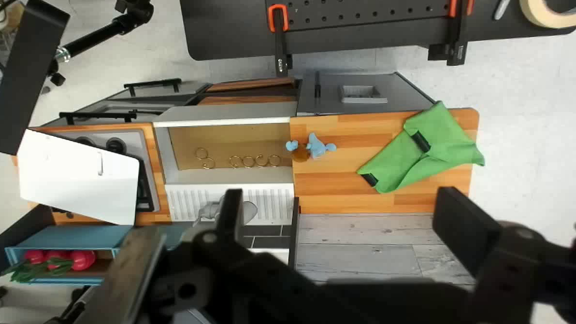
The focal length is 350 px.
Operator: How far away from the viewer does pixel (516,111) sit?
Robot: about 1315 mm
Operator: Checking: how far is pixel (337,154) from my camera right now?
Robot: about 820 mm
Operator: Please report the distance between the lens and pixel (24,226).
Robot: about 926 mm
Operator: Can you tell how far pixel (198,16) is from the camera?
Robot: about 589 mm
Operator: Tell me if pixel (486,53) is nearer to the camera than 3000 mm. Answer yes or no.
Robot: yes
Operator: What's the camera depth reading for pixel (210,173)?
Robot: about 971 mm
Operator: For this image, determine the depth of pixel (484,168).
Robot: about 1412 mm
